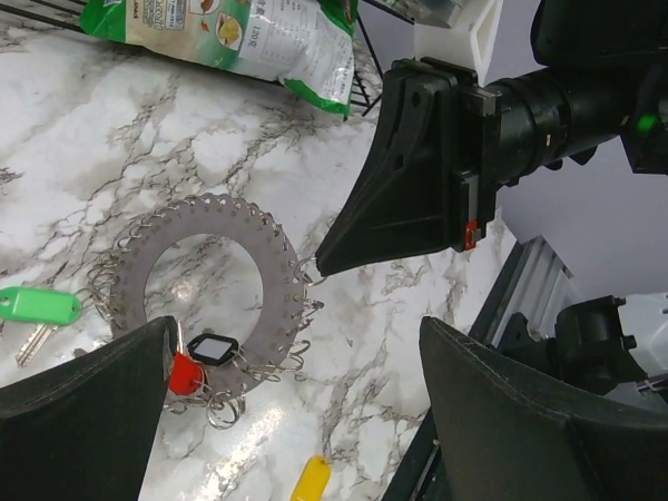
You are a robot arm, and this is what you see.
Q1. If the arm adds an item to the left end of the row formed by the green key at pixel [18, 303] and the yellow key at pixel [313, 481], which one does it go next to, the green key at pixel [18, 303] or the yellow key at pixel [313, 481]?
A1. the green key

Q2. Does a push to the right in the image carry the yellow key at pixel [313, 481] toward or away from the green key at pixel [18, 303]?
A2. away from

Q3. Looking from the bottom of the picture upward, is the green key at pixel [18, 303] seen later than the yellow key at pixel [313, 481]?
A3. yes

